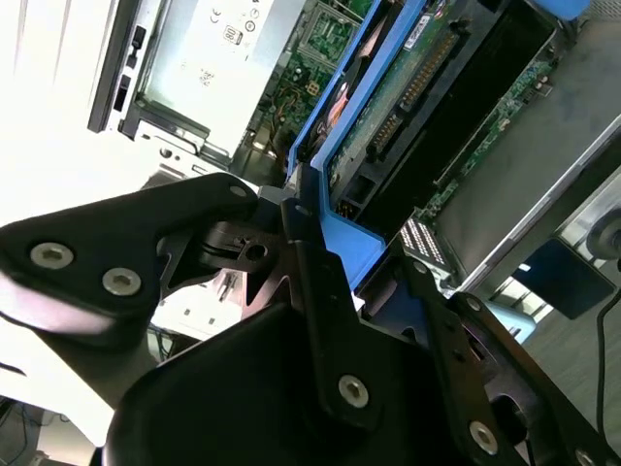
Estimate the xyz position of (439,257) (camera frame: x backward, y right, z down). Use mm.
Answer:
(-404, 137, 29)

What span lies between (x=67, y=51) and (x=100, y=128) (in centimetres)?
20.4

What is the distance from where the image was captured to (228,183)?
109mm

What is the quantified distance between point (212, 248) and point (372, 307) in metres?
0.056

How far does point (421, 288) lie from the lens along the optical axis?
11.6 cm

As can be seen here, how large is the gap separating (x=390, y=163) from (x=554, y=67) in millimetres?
376

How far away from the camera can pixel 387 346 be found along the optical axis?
0.284 feet

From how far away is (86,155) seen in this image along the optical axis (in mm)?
463

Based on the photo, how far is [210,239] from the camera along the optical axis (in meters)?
0.102

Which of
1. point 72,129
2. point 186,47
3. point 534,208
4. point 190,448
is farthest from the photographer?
point 72,129

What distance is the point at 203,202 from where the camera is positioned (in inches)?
3.83

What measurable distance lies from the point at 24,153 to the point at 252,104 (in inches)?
14.01

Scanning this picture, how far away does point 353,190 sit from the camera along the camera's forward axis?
133 millimetres

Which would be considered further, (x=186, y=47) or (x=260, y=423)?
(x=186, y=47)

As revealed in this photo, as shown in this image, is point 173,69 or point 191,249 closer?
point 191,249

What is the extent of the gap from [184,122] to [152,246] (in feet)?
0.755

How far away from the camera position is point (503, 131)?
1.405ft

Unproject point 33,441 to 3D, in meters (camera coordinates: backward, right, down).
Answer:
(-1.926, -1.397, 1.066)

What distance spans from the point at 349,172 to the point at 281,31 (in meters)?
0.166

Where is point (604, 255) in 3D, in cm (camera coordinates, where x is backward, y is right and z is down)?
(-52.7, 40.9, 3.5)

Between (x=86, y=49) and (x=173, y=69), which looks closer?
(x=173, y=69)

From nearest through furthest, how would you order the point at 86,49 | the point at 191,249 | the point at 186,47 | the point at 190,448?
1. the point at 190,448
2. the point at 191,249
3. the point at 186,47
4. the point at 86,49

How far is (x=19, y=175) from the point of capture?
0.477m
